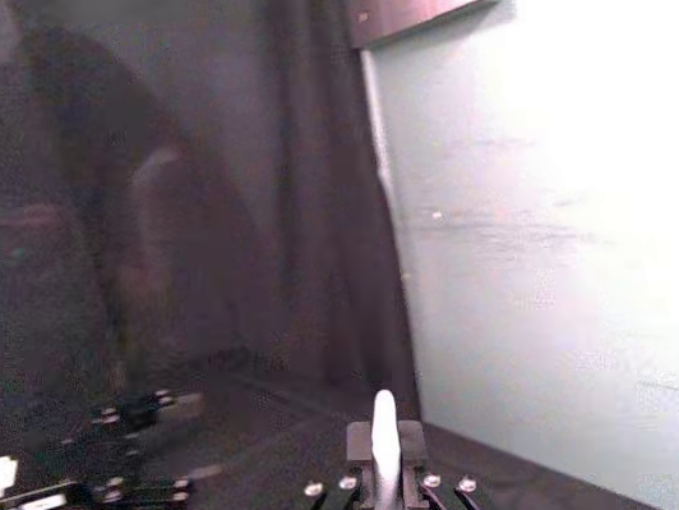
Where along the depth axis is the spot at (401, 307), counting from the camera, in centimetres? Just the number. 90.9
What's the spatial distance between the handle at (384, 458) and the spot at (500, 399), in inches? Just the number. 30.4
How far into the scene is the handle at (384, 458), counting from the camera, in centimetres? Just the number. 14.2
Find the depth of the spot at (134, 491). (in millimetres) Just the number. 341
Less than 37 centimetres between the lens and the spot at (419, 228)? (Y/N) N
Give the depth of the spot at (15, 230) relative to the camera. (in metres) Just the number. 0.694
